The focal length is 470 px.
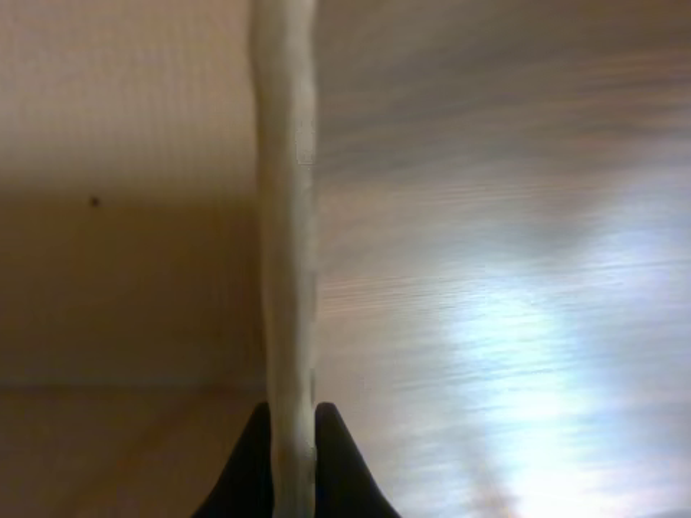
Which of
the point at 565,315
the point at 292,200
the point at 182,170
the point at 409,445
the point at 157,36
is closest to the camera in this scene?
the point at 157,36

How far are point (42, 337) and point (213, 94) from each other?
5.34 inches

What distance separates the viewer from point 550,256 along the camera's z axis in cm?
25.7

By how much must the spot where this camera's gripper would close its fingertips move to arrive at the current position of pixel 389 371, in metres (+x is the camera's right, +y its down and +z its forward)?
(0.034, 0.031, 0.178)

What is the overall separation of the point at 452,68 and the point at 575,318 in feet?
0.53

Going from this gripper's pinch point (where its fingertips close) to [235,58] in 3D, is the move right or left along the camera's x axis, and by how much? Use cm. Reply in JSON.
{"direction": "left", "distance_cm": 3.3}

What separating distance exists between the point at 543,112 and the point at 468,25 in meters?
0.05

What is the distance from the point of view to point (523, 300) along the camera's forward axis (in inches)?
10.48

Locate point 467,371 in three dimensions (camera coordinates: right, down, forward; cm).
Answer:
(7.1, 6.7, 28.3)

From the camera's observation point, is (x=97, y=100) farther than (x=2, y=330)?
No

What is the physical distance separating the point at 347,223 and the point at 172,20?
0.11 m

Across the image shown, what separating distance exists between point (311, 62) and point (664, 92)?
0.17 meters

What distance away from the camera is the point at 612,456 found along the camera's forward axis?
341mm

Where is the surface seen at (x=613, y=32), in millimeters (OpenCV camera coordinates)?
(115, -98, 212)

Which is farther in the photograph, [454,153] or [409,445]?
[409,445]

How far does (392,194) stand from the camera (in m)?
0.23

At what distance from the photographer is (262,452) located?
7.3 cm

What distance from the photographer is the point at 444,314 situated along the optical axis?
0.26 meters

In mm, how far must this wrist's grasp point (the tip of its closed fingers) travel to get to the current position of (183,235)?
131

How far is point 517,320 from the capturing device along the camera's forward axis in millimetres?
272

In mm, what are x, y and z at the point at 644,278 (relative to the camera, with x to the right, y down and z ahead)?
(165, 11, 274)

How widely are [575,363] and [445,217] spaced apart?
5.33 inches

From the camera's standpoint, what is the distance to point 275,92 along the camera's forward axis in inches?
7.61

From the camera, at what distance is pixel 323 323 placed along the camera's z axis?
250mm

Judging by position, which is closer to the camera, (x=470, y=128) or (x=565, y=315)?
(x=470, y=128)

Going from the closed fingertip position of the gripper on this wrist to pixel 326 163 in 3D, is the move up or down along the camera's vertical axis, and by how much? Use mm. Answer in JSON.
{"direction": "up", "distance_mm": 77}

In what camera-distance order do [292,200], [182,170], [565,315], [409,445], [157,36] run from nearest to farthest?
[157,36], [182,170], [292,200], [565,315], [409,445]
